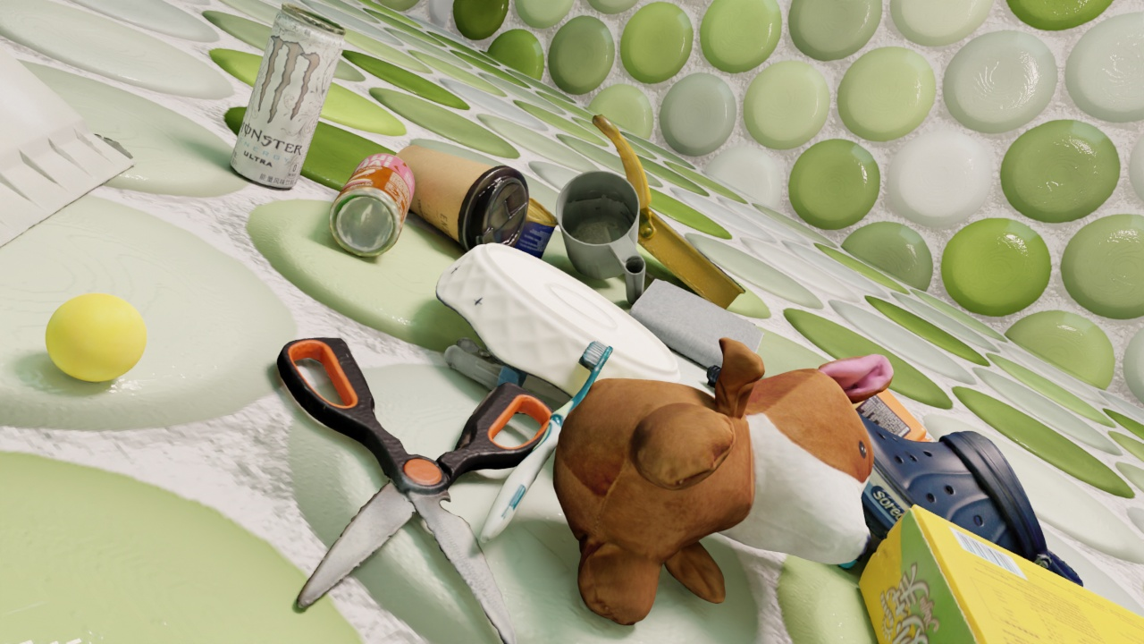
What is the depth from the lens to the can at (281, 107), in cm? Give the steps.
Edges: (316, 13), (257, 183)
Actual size across the line of sight ≈ 15.4 cm
Size in the image = sqrt((316 - 257)^2 + (183 - 13)^2) = 180 px
Focal length ≈ 820 px
Depth = focal length * actual size / size in the image = 820 * 15.4 / 180 = 70.2 cm
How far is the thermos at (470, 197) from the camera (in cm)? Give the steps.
Edges: (397, 155), (527, 186)
Actual size across the line of sight ≈ 13.0 cm
Size in the image = sqrt((527 - 397)^2 + (186 - 155)^2) = 134 px
Depth = focal length * actual size / size in the image = 820 * 13.0 / 134 = 79.6 cm
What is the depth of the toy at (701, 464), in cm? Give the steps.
Edges: (554, 469), (873, 469)
Actual size across the line of sight ≈ 16.6 cm
Size in the image = 873 - 554 = 319 px
Depth = focal length * actual size / size in the image = 820 * 16.6 / 319 = 42.7 cm
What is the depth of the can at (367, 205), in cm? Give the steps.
Edges: (395, 155), (350, 253)
Actual size across the line of sight ≈ 9.3 cm
Size in the image = sqrt((395 - 350)^2 + (253 - 155)^2) = 108 px
Depth = focal length * actual size / size in the image = 820 * 9.3 / 108 = 70.6 cm
